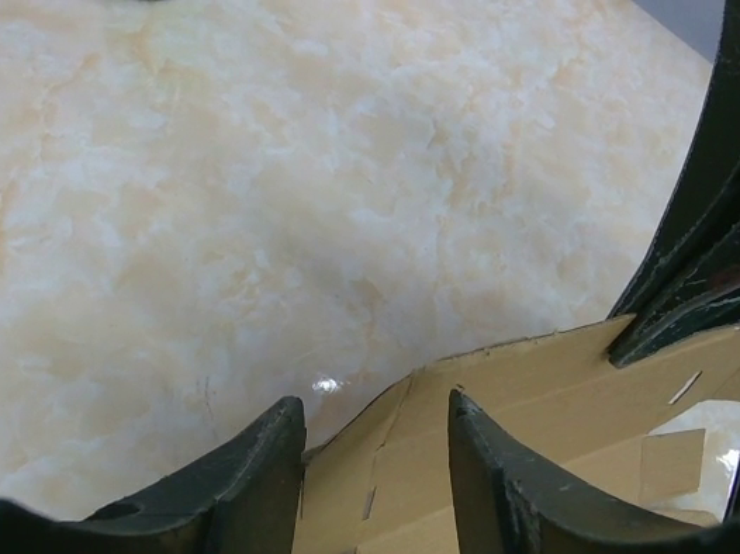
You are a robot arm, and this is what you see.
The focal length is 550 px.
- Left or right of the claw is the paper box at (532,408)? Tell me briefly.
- Right, that's it.
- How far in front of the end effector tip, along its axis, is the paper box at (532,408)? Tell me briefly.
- About 3.2 cm along the axis.
